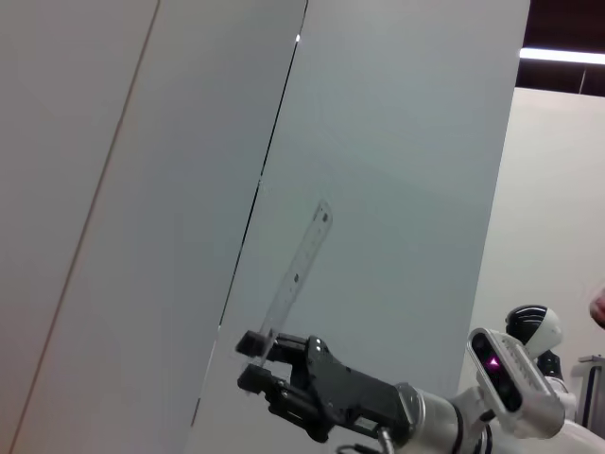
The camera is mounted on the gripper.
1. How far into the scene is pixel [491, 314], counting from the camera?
Pixel [491, 314] sits about 277.6 centimetres away.
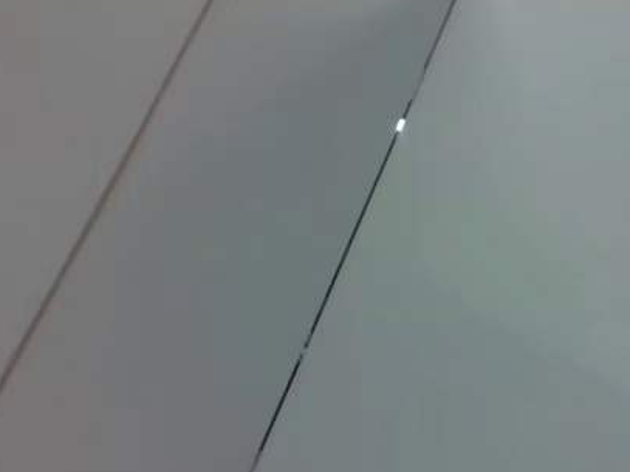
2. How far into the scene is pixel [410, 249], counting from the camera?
Pixel [410, 249] sits about 98.3 centimetres away.
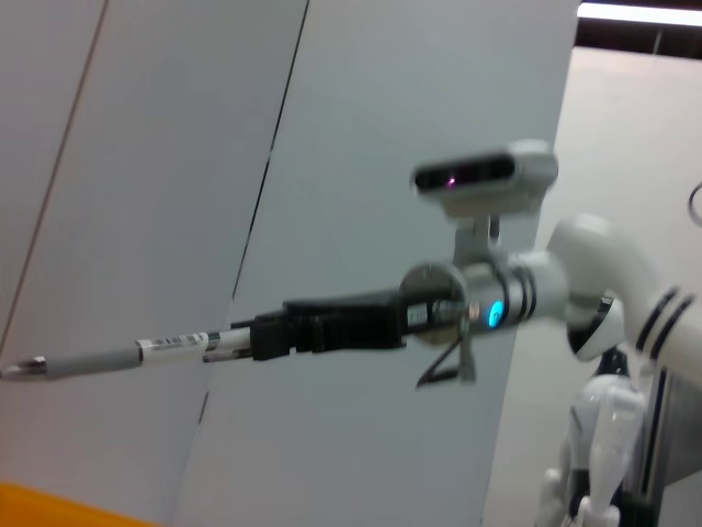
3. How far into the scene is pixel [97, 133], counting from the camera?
Pixel [97, 133] sits about 57.6 centimetres away.
